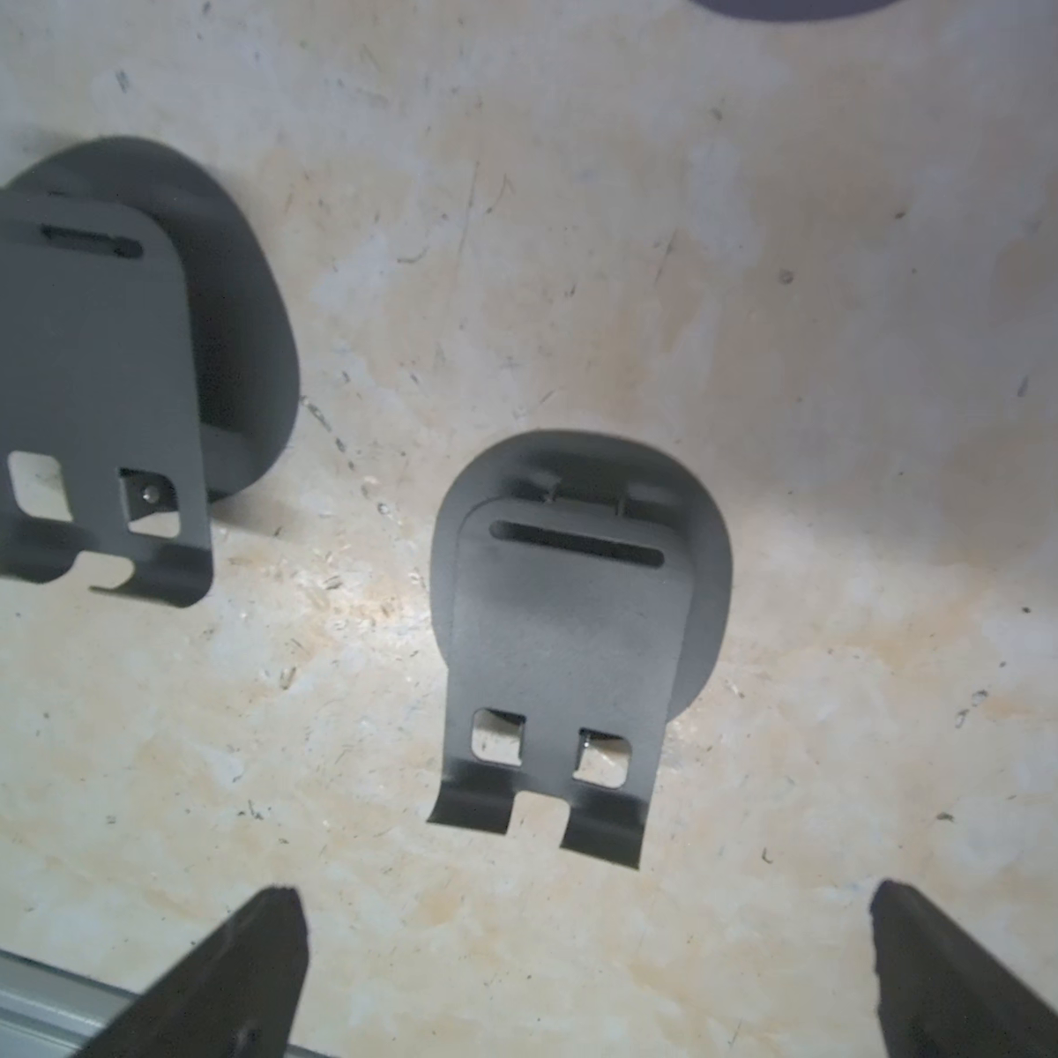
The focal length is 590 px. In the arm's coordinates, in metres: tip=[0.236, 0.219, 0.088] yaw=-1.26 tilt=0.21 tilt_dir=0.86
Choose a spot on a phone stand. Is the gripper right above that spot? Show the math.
Phone stand: at (567, 640)
Where the gripper would land: (619, 701)
Gap right in the image ≈ -0.014 m
Gap up in the image ≈ 0.015 m
Image right, in the arm's axes = (cos(yaw), sin(yaw)) = (cos(-1.26), sin(-1.26)) = (0.306, -0.952)
Image up, in the arm's axes = (-sin(yaw), cos(yaw)) = (0.952, 0.306)
Move = gap right · image right + gap up · image up = -0.014 · (0.306, -0.952) + 0.015 · (0.952, 0.306) = (0.010, 0.018) m
Target = tip + move = (0.236, 0.219) + (0.010, 0.018) = (0.246, 0.237) m
Distance to move = √(0.010² + 0.018²) = 0.021 m
Lined up (within 0.02 m)? 0.021 ≥ 0.02, so no
